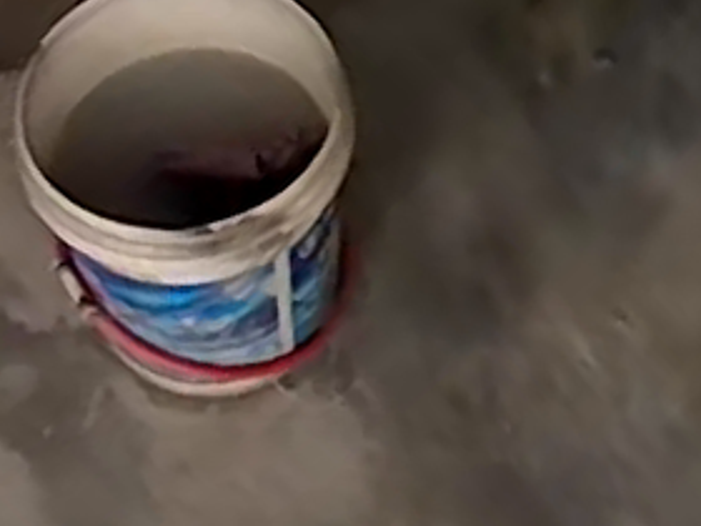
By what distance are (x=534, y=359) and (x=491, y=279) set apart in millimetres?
99

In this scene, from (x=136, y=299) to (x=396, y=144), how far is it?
1.378 ft

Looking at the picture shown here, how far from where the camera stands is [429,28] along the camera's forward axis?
5.915 feet

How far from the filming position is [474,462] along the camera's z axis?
1.541 metres

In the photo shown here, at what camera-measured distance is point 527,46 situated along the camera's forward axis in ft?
5.874

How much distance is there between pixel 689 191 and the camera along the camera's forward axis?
167.6 cm

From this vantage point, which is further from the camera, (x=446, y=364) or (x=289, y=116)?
(x=446, y=364)

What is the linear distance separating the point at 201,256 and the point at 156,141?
0.582ft

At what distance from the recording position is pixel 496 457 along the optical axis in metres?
1.544

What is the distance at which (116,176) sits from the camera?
56.63 inches

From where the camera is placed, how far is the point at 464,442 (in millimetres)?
1548

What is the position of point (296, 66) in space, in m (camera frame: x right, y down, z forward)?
(-0.050, -0.183, 1.370)

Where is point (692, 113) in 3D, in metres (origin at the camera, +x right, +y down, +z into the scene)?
(0.401, -0.175, 1.731)

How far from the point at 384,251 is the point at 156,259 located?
378 millimetres

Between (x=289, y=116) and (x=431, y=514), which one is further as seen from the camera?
(x=431, y=514)

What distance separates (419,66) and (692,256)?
391mm

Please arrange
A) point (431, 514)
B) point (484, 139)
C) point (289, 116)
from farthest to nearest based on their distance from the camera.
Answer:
point (484, 139), point (431, 514), point (289, 116)

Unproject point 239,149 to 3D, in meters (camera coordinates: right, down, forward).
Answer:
(-0.107, -0.109, 1.408)

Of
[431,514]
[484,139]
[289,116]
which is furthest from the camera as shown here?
[484,139]

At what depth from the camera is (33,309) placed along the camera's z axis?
1570 millimetres

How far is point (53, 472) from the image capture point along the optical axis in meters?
1.508

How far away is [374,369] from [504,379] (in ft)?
0.454

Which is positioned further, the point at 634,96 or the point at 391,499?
the point at 634,96
